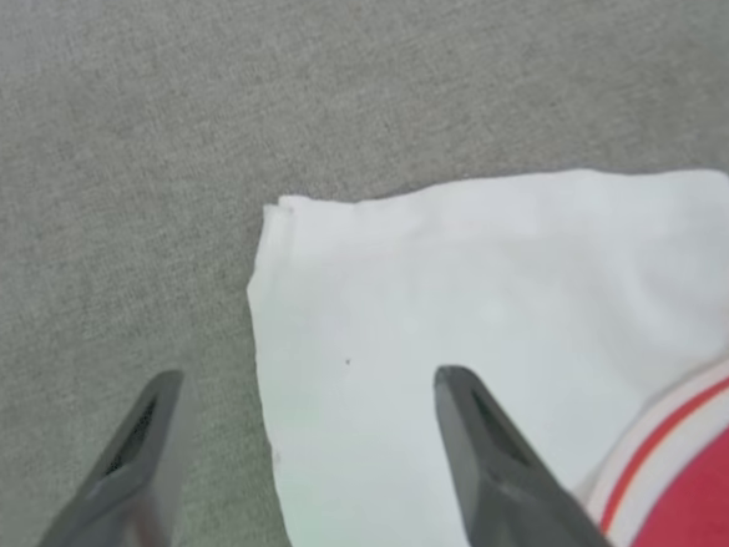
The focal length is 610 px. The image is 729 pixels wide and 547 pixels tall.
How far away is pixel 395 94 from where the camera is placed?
217mm

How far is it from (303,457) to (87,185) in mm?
119

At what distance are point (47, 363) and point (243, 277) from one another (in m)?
0.068

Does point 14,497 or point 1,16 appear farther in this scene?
point 1,16

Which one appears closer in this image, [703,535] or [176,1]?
[703,535]

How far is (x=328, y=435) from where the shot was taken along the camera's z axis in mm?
180

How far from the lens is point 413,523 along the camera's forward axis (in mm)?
173

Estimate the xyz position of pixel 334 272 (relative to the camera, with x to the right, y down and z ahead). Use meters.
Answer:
(-0.010, -0.001, 0.195)

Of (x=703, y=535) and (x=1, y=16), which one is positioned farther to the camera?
(x=1, y=16)

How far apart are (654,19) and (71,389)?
23.8 centimetres

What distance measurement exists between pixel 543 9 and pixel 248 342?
0.160m

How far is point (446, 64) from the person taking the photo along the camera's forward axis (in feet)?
0.725

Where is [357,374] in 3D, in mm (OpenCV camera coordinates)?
(-3, 30, 185)

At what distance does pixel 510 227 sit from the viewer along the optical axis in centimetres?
19.9

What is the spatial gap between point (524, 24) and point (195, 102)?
0.400 ft

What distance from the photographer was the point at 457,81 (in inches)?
8.60

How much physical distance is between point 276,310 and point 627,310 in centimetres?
10.8

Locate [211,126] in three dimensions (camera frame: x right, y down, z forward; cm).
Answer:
(-5.4, -5.2, 21.3)

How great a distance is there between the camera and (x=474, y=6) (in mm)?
229

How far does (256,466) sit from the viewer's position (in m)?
0.178

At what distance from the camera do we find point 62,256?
0.650 ft
